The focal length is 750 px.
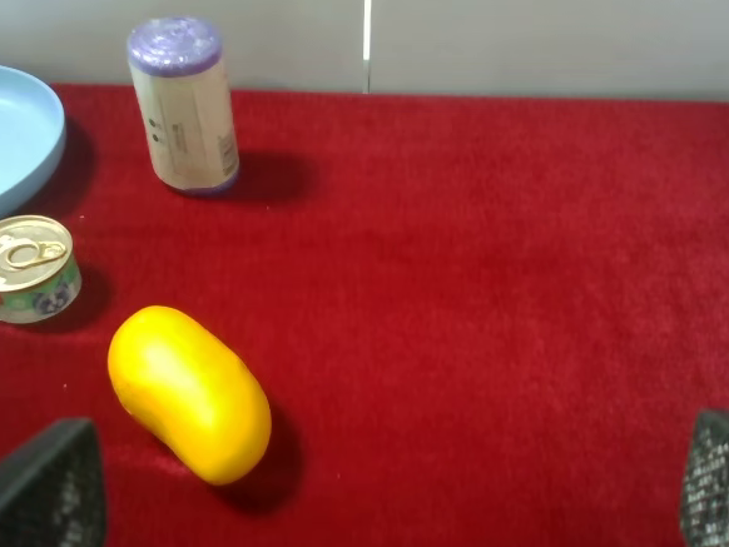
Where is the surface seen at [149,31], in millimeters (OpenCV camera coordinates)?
(-143, -161, 510)

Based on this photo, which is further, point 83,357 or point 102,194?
point 102,194

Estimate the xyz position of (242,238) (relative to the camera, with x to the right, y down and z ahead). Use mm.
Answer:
(-87, -25, 539)

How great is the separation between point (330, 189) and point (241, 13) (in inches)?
7.36

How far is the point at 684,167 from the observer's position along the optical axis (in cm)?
61.0

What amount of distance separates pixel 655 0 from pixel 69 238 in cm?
50.2

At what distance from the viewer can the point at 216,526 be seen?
0.389 meters

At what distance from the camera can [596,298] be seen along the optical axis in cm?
50.7

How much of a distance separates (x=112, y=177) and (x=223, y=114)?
11.1 cm

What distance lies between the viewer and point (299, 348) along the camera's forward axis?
1.545 ft

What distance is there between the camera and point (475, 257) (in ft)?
1.744

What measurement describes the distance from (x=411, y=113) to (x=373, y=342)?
257 mm

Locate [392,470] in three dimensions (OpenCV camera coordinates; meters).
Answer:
(0.015, 0.108, 0.414)

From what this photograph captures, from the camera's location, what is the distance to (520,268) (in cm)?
52.5

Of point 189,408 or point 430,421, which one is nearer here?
point 189,408

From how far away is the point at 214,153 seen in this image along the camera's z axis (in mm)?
547

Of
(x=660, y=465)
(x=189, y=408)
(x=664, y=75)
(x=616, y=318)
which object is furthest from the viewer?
(x=664, y=75)

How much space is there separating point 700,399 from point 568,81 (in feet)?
1.139

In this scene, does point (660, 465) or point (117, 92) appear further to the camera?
point (117, 92)

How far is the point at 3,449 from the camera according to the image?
0.417 m

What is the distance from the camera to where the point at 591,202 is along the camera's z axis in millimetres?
576

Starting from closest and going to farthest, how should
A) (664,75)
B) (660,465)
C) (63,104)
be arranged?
1. (660,465)
2. (63,104)
3. (664,75)

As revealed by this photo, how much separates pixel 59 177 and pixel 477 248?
0.320 m
